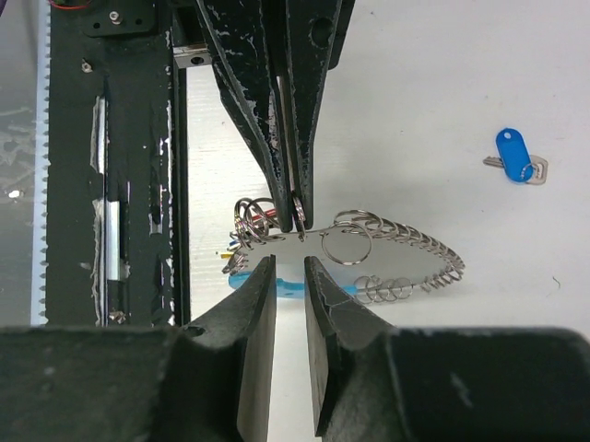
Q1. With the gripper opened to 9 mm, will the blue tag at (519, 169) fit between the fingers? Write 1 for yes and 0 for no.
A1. 0

